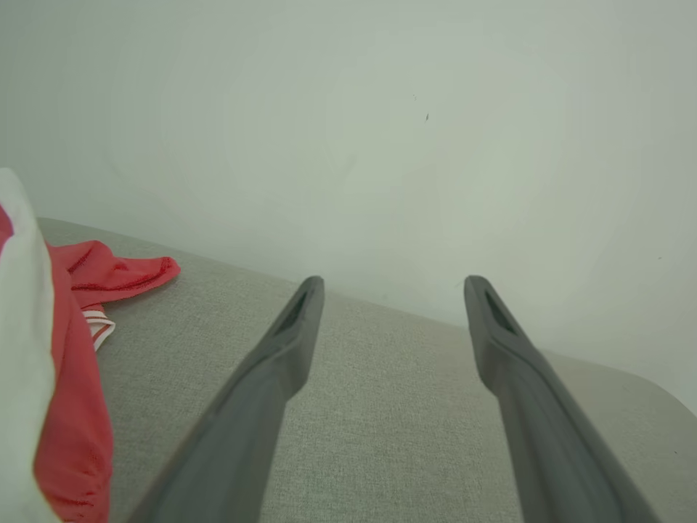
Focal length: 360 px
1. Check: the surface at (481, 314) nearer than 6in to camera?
Yes.
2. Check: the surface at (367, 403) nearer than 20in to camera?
Yes.
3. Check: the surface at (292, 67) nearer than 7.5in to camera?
No.
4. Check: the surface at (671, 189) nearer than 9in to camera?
No.
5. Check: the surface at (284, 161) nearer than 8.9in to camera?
No.
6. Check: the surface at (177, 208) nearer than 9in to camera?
No.
